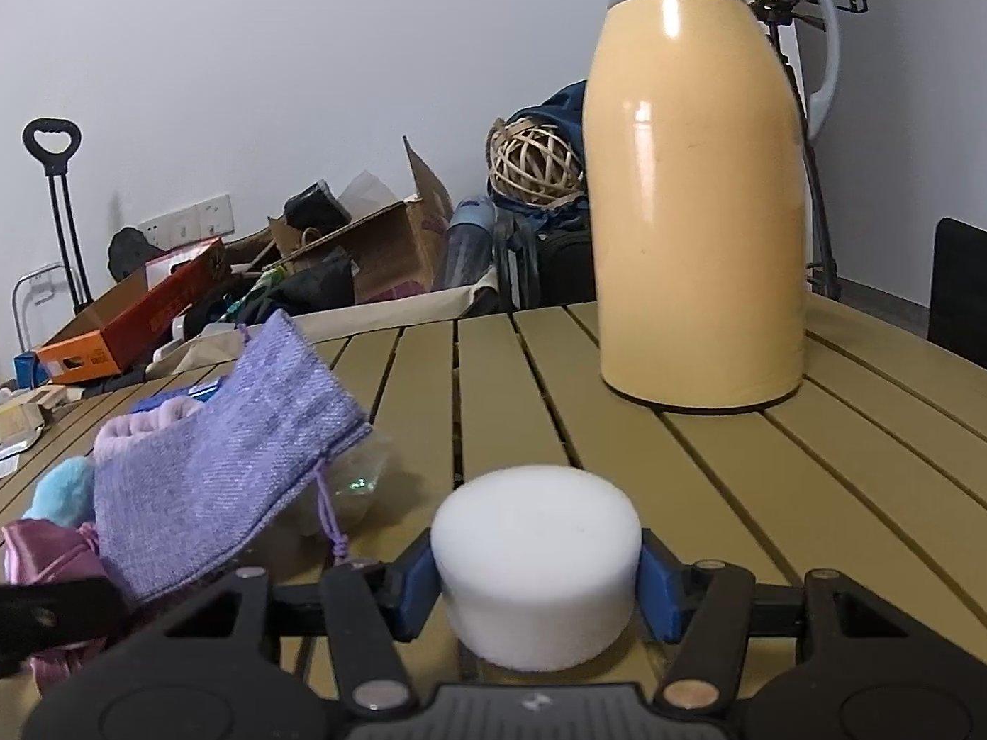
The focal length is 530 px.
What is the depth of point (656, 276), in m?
0.284
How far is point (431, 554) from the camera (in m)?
0.123
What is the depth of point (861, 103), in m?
1.505
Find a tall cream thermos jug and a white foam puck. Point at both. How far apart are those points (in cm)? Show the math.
Tall cream thermos jug: pixel (701, 203), depth ≈ 25.8 cm
White foam puck: pixel (536, 585), depth ≈ 11.0 cm
Gap across the image ≈ 17.4 cm
Depth gap = 25.8 - 11.0 = 14.8 cm
Distance = √(gap across the image² + depth gap²) = √(17.4² + 14.8²) = 22.8 cm
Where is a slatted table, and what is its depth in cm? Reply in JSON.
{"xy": [857, 472], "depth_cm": 22.8}
